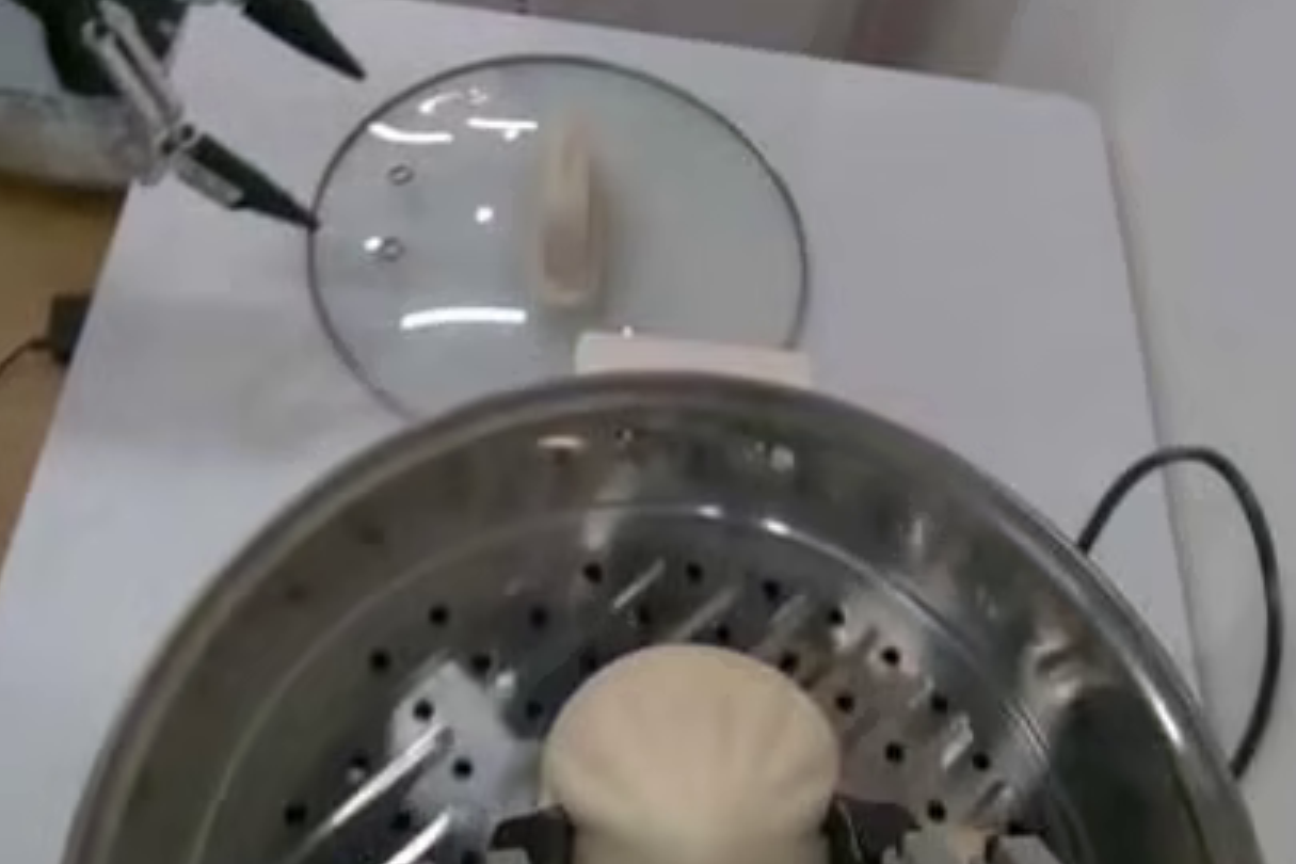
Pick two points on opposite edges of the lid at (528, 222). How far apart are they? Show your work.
Real size ≈ 26.2 cm
Edge pixels: (313, 264), (775, 176)
Size in the image = √((775 - 313)² + (264 - 176)²) = 470 px
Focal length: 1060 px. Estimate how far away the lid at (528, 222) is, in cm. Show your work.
Distance = focal length · real size / size in the image = 1060 · 26.2 / 470 = 59.1 cm
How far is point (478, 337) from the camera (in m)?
0.55
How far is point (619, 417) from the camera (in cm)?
31.2
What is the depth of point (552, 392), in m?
0.30
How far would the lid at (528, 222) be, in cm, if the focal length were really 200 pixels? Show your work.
Distance = focal length · real size / size in the image = 200 · 26.2 / 470 = 11.1 cm
